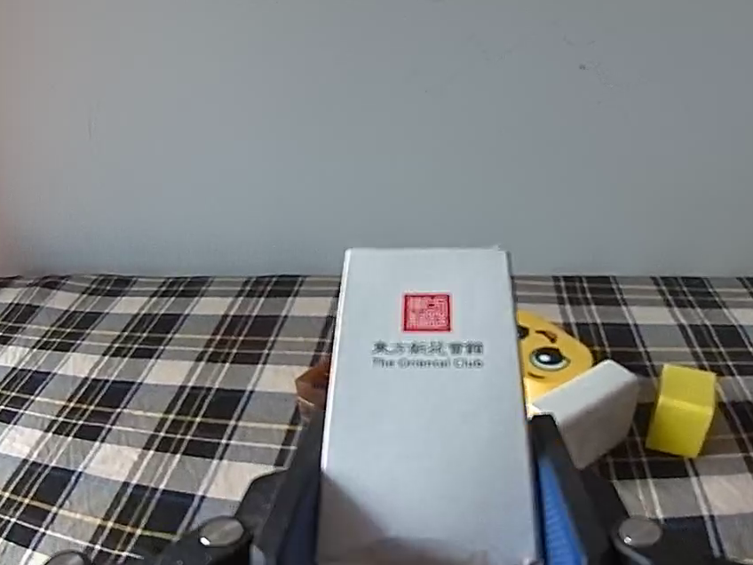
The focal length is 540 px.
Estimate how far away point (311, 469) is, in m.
0.096
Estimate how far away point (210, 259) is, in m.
0.377
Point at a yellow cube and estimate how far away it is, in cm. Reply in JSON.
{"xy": [685, 421], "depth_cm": 20.2}
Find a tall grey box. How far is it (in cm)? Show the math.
Position in the image: (427, 406)
Edges: (326, 415), (526, 418)
Apparent size = √((526 - 326)² + (418 - 415)²) = 200 px
True size ≈ 3.9 cm
Distance from the camera = focal length · true size / apparent size = 540 · 3.9 / 200 = 10.5 cm
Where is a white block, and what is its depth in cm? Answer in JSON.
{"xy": [587, 410], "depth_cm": 19.2}
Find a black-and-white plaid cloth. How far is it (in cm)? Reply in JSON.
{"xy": [30, 397], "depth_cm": 24.7}
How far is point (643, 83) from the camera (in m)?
0.307
